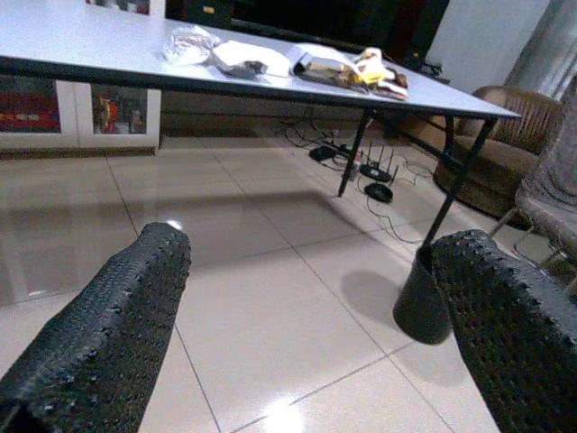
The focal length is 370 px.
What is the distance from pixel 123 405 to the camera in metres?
0.065

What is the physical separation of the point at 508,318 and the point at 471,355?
0.017m

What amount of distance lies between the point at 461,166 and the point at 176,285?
139.8 centimetres

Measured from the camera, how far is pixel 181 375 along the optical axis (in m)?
0.916

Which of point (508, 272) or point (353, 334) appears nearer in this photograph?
point (508, 272)

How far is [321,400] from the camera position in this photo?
3.095 feet

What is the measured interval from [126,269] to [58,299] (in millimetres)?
1153

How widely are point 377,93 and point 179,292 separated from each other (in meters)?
0.895

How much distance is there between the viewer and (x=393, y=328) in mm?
1215

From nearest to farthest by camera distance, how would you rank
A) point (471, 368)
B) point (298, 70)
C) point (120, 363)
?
point (120, 363) → point (471, 368) → point (298, 70)

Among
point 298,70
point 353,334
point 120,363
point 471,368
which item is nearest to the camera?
point 120,363

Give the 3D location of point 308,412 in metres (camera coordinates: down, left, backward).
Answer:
(0.504, -0.051, -0.911)

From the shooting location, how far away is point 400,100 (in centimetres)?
91.4

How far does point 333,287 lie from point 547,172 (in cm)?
91.0

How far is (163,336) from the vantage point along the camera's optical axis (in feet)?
0.270

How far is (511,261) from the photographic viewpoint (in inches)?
3.02

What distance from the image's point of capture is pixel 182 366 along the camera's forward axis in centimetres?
93.7

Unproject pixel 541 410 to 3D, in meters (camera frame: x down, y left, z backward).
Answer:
(0.036, -0.045, -0.065)

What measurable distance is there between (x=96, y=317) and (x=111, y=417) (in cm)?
1.7

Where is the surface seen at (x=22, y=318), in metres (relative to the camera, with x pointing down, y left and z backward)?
(0.280, 0.689, -0.945)

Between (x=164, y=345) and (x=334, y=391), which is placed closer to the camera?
(x=164, y=345)

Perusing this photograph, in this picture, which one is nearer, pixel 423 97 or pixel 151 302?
pixel 151 302

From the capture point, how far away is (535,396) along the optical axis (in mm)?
66
